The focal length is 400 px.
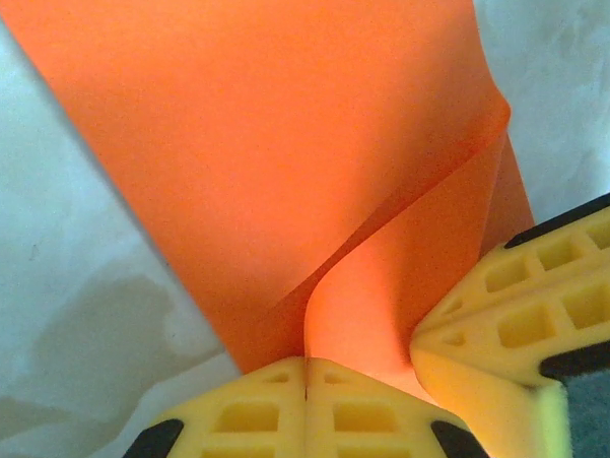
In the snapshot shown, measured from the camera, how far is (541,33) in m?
0.117

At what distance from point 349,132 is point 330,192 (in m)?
0.015

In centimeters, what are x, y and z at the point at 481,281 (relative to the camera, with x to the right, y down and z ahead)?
(4.4, 1.3, 10.0)

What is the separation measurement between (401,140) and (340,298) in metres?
0.042

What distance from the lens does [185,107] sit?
76 millimetres

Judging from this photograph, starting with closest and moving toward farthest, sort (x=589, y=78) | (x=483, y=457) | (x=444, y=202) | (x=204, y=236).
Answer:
(x=483, y=457) → (x=204, y=236) → (x=444, y=202) → (x=589, y=78)

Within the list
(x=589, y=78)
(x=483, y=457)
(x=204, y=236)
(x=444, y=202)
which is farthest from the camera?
(x=589, y=78)

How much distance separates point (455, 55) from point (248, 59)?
5.7 centimetres

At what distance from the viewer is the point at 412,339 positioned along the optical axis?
0.101 m

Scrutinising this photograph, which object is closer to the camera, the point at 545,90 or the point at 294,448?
the point at 294,448

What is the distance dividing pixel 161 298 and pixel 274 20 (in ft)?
0.199

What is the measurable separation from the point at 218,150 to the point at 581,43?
0.398 ft

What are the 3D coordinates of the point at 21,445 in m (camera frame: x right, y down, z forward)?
(-0.051, 0.039, 0.071)

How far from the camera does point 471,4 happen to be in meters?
0.104

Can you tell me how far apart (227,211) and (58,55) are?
1.56 inches

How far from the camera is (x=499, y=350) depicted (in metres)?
0.077

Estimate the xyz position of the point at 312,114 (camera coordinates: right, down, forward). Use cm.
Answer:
(0.2, -2.5, 8.8)

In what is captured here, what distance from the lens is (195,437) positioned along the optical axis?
59mm

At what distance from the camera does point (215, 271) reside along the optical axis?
0.271 feet

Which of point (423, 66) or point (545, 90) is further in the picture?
point (545, 90)

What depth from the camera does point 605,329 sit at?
2.58 inches

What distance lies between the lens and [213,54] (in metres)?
0.077

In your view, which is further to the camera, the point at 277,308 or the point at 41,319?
the point at 277,308
